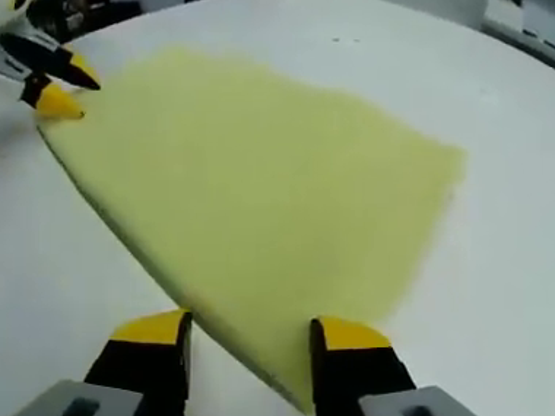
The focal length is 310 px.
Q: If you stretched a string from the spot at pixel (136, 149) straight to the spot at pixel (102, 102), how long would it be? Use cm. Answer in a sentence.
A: The distance separating the spot at pixel (136, 149) and the spot at pixel (102, 102) is roughly 10.7 centimetres.
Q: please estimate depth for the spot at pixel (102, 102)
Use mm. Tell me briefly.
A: The spot at pixel (102, 102) sits 270 millimetres from the camera.
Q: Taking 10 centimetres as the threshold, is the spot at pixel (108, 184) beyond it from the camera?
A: yes
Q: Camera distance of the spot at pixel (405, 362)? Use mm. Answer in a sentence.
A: The spot at pixel (405, 362) has a depth from the camera of 125 millimetres.
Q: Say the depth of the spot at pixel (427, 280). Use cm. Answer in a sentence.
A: The spot at pixel (427, 280) lies at roughly 15.5 centimetres from the camera.
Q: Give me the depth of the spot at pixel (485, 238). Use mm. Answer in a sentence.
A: The spot at pixel (485, 238) is at a depth of 175 millimetres.
